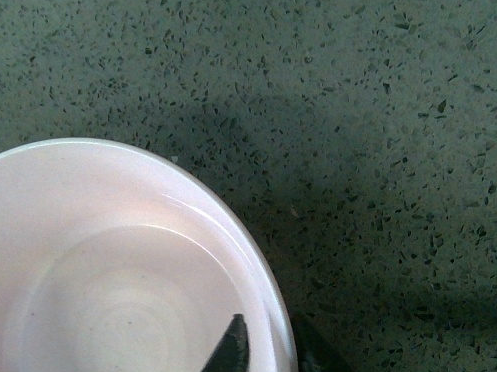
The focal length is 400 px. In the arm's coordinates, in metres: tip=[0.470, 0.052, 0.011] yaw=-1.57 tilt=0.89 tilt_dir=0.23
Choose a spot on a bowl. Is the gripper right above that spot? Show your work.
Bowl: at (84, 274)
Where the gripper would land: (265, 324)
Error right in the image: about -0.069 m
Error up in the image: about 0.020 m
Image right, in the arm's axes = (cos(yaw), sin(yaw)) = (cos(-1.57), sin(-1.57)) = (0.001, -1.000)
Image up, in the arm's axes = (-sin(yaw), cos(yaw)) = (1.000, 0.001)
Move = error right * image right + error up * image up = -0.069 * (0.001, -1.000) + 0.020 * (1.000, 0.001) = (0.020, 0.069) m
Goal = tip + move = (0.470, 0.052) + (0.020, 0.069) = (0.490, 0.121) m
Length of the move = sqrt(0.020^2 + 0.069^2) = 0.072 m
Lined up (within 0.02 m)? 0.072 >= 0.02, so no
